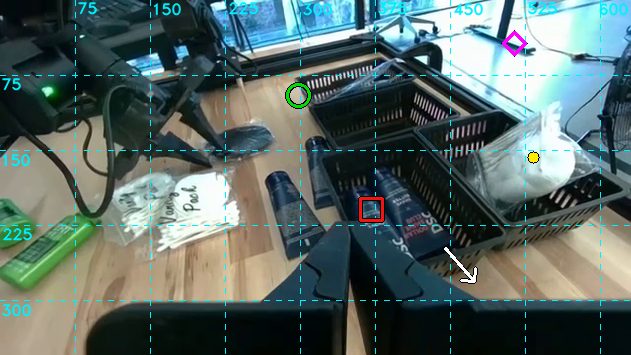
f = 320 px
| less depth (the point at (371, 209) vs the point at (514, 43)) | the point at (371, 209) |
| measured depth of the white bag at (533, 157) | 28.3 cm |
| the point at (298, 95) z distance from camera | 57.5 cm |
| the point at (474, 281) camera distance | 26.3 cm |
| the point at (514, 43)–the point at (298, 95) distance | 303.8 cm |
